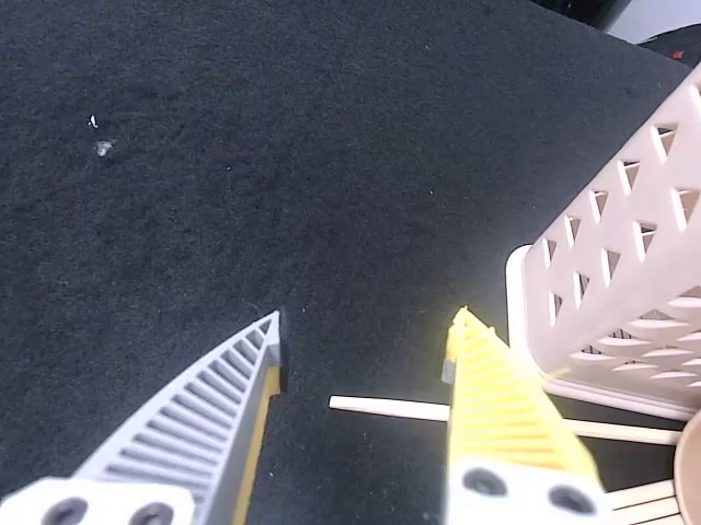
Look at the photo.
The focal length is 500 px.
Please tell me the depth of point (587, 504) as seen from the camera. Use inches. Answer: 2.8 in or so.
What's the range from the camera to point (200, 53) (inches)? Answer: The camera is 10.9 in from point (200, 53).
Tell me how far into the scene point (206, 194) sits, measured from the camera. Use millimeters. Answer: I'd estimate 228 mm.
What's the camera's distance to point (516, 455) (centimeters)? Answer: 8.4 cm.
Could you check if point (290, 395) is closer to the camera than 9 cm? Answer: nope
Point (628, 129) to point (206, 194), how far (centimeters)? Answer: They're about 26.3 cm apart.
